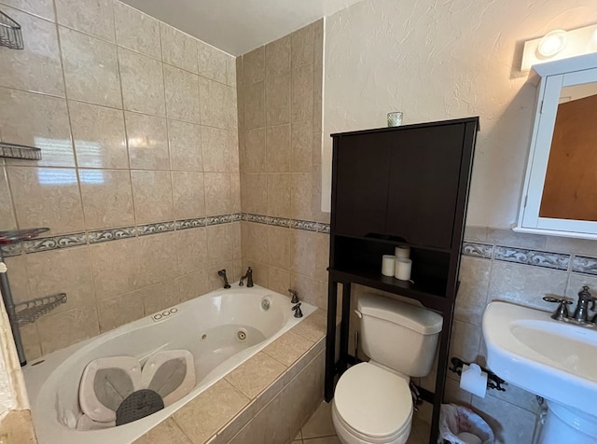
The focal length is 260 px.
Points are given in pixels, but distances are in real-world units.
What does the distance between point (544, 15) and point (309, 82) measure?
1095 millimetres

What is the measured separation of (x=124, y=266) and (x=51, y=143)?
2.40 ft

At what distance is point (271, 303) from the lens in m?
1.95

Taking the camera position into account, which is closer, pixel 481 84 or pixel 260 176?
pixel 481 84

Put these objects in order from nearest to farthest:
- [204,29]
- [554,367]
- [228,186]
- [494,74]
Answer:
[554,367] → [494,74] → [204,29] → [228,186]

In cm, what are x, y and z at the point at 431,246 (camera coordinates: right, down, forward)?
(57, 11, 110)

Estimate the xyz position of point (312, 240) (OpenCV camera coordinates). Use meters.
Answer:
(0.10, 0.13, 1.77)

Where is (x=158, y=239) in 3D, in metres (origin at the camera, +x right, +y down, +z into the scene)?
(-0.92, 0.11, 1.69)

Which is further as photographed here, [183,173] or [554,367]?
[183,173]

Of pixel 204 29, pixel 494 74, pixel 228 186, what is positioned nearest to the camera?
pixel 494 74

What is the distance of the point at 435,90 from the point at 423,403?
170 cm

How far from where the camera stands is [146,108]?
5.08 ft

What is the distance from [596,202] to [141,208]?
2.14 metres

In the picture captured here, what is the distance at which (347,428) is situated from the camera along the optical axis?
1.08 meters

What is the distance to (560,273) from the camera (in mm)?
1059

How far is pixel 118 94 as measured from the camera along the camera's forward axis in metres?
1.43

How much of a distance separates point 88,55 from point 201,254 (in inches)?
51.6

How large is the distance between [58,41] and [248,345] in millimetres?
2059

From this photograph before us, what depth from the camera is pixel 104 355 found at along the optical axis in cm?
146

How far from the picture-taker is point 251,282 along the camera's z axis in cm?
214

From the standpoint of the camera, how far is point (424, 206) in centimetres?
110

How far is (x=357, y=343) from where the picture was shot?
167 centimetres

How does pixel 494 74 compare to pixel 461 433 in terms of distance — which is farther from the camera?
pixel 461 433
